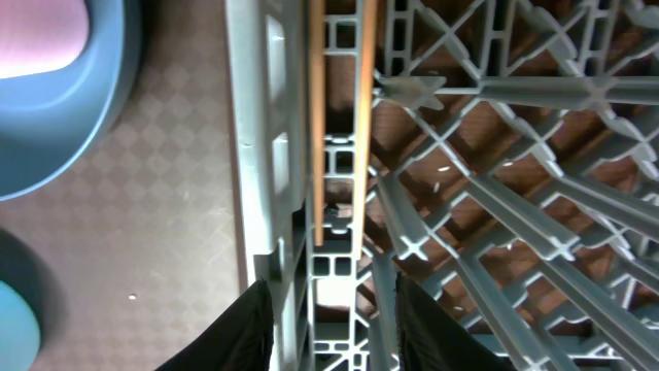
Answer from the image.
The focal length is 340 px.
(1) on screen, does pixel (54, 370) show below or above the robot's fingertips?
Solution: below
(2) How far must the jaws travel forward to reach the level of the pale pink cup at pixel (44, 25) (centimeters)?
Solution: 9.0
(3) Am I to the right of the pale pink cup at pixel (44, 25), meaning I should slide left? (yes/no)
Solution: yes
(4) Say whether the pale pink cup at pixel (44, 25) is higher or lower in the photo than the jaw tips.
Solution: higher
